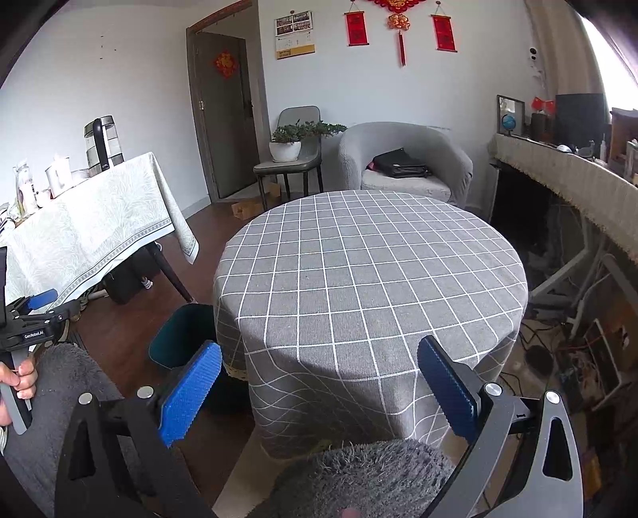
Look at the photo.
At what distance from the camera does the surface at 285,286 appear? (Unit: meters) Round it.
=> 0.29 meters
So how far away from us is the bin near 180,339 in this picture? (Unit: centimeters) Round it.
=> 63 centimeters
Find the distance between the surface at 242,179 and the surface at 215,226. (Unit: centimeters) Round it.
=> 116 centimeters
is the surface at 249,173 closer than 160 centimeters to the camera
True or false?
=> false
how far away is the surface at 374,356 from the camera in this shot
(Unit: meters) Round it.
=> 0.20 meters
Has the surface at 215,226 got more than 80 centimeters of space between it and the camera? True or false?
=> true
